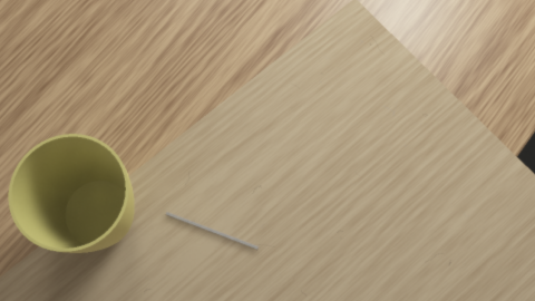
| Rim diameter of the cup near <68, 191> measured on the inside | 7.1 cm |
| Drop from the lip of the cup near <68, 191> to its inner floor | 8.2 cm |
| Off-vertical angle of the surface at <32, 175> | 5° |
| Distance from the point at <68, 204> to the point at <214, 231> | 11.6 cm |
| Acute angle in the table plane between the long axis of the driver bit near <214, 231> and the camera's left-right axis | 20° |
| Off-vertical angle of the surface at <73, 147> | 5° |
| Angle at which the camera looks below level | 73° |
